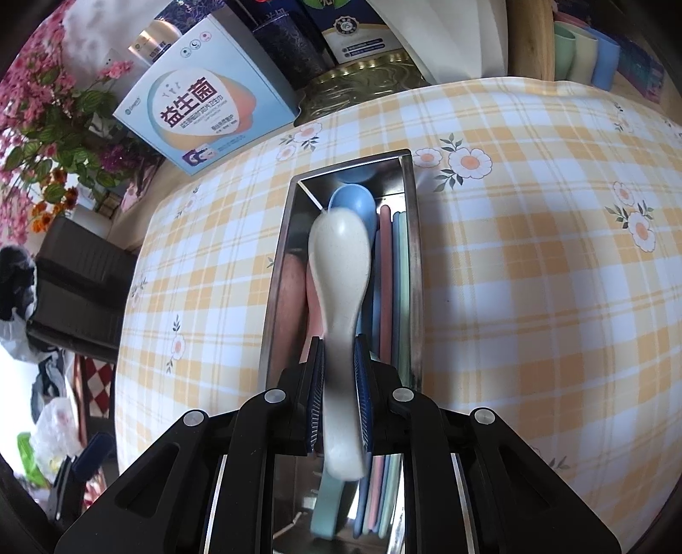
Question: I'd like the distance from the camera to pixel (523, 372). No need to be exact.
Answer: 12 centimeters.

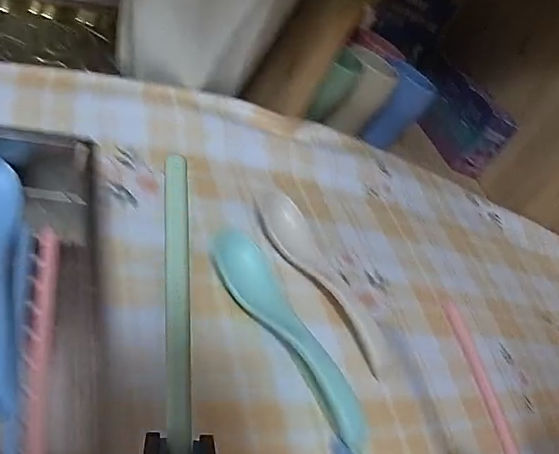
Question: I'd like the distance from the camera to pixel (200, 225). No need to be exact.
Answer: 35 centimeters.

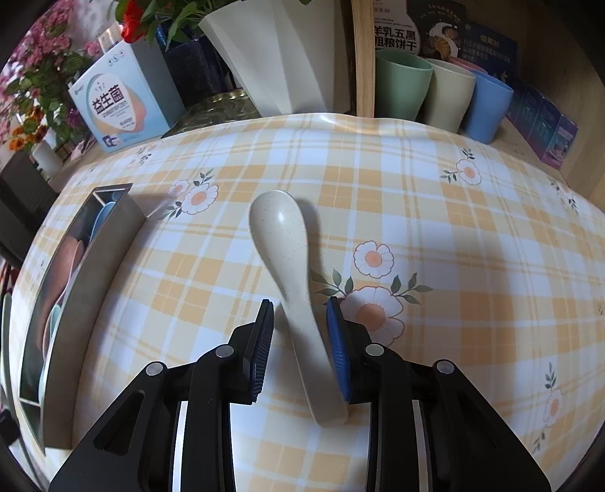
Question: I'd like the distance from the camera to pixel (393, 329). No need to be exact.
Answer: 12 centimeters.

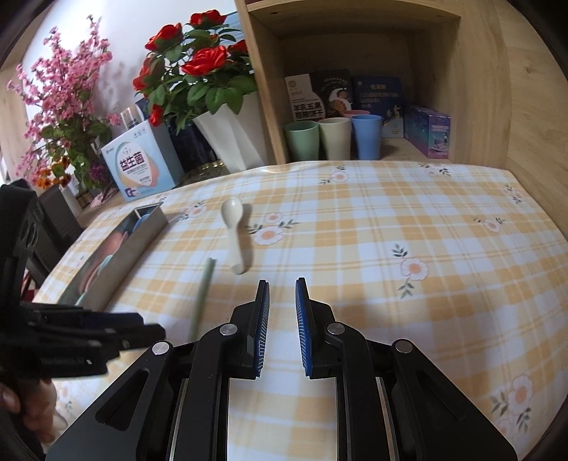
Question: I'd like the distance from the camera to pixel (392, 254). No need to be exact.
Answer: 21 centimeters.

